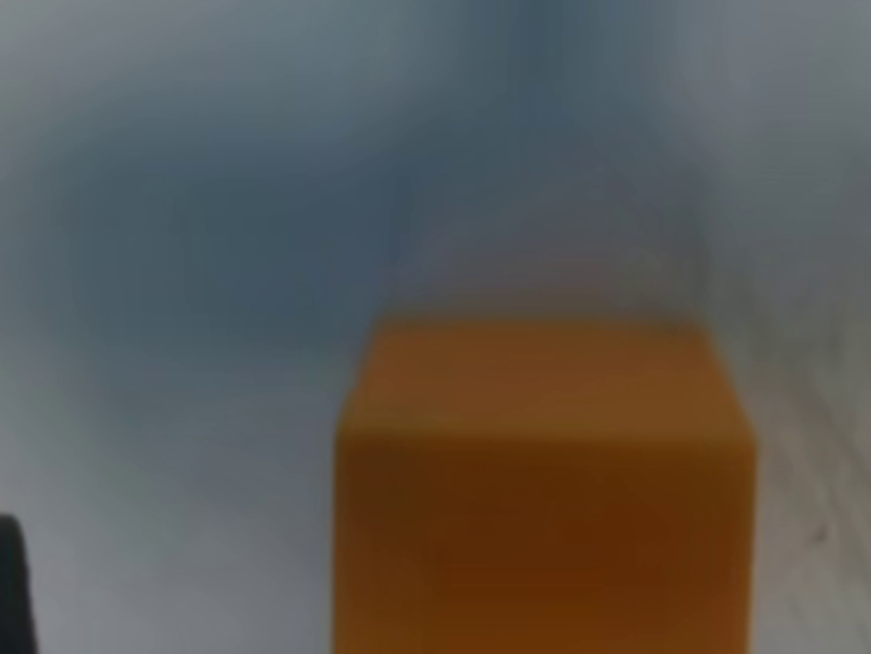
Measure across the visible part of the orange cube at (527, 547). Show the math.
Physical size: about 4.0 cm
Opposite edges: (336, 547), (751, 547)
Size in the image = 751 - 336 = 415 px
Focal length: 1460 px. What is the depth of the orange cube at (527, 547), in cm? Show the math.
Distance from the camera = focal length * physical size / size in the image = 1460 * 4.0 / 415 = 14.1 cm
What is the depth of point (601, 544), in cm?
14.0
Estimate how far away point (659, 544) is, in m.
0.14
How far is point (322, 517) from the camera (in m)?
0.19
